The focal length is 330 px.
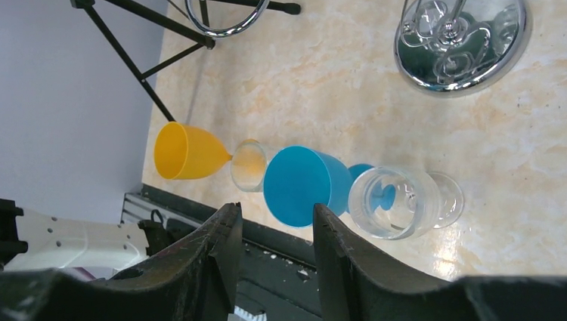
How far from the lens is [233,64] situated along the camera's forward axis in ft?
2.121

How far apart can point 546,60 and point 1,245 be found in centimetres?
60.6

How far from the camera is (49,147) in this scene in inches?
27.48

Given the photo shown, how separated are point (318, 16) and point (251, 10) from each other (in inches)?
6.44

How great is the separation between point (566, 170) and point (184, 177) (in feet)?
1.473

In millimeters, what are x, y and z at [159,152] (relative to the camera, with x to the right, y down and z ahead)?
(-185, -11, 489)

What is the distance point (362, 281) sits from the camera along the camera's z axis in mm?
68

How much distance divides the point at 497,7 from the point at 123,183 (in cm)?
84.1

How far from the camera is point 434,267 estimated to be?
396 mm

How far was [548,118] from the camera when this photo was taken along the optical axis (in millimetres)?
342

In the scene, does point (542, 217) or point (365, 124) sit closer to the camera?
point (542, 217)

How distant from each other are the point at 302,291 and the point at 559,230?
0.333 metres

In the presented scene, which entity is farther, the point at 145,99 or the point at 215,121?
the point at 145,99

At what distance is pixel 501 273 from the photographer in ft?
1.162

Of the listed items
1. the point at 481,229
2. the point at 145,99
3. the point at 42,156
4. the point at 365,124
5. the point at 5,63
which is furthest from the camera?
the point at 145,99

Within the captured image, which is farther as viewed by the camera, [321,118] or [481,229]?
[321,118]

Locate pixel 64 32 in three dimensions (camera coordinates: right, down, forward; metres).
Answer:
(-0.465, -0.271, 0.690)

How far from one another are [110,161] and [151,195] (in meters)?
0.135

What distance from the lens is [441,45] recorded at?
15.55 inches

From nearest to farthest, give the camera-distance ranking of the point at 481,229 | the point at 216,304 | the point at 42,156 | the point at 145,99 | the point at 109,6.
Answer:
the point at 216,304, the point at 481,229, the point at 42,156, the point at 109,6, the point at 145,99

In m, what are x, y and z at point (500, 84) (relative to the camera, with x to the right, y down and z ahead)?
(0.248, -0.088, 0.372)

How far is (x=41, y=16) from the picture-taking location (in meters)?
0.656

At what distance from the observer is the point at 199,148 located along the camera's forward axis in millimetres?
460
